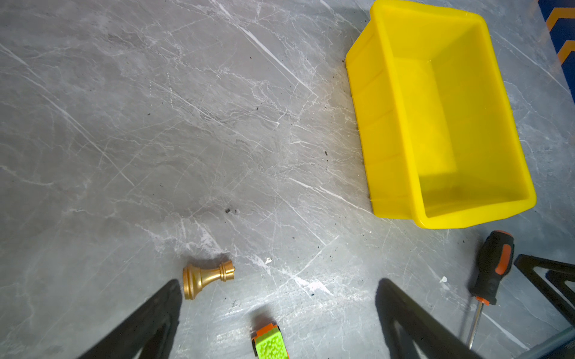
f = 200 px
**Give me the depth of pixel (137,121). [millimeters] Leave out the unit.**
214

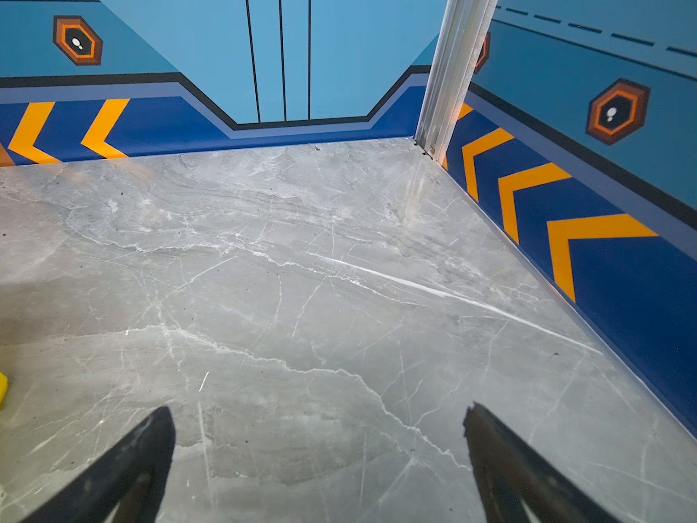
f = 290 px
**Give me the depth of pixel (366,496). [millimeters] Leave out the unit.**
156

